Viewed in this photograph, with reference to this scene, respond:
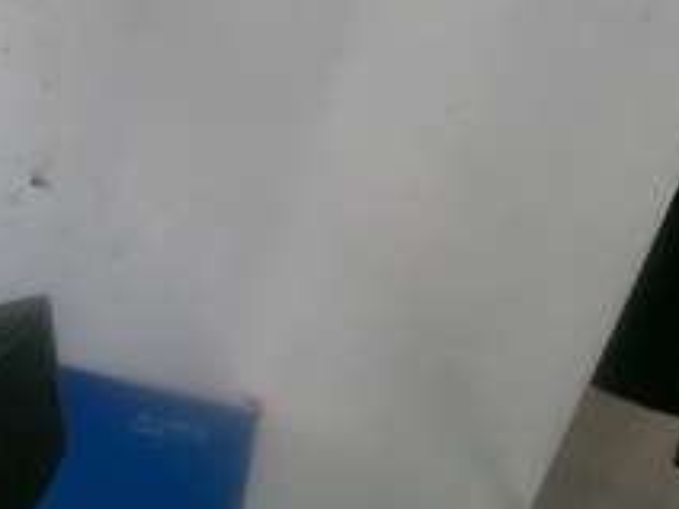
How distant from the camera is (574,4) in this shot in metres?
0.274

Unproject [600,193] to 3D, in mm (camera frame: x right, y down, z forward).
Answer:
(107, -25, 294)

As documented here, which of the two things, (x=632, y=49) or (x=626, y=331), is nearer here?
(x=632, y=49)

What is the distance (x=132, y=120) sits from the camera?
0.276 metres

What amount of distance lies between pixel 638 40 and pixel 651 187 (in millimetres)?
59

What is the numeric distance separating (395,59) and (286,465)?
18.7 cm

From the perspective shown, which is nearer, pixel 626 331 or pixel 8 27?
pixel 8 27

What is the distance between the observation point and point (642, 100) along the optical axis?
0.285 metres

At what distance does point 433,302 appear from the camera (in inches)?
11.91

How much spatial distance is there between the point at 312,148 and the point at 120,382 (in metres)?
0.133

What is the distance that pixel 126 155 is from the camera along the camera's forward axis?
0.916 feet

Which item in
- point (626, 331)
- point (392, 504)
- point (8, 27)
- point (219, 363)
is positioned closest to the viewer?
point (8, 27)

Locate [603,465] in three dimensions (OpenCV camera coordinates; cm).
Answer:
(41.0, 33.0, 108.0)

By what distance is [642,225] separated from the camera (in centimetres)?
29.8

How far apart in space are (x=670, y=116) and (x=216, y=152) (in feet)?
0.597

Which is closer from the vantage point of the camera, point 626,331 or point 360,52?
point 360,52

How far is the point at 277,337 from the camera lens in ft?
0.997

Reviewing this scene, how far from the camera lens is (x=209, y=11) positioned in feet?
0.875

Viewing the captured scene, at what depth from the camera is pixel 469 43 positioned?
0.903 feet

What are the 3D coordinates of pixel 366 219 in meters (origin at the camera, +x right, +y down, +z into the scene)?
(0.011, -0.014, 0.291)

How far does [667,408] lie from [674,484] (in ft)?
2.362

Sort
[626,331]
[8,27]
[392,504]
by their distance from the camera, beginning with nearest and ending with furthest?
[8,27] < [392,504] < [626,331]

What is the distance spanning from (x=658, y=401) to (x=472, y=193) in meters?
0.281
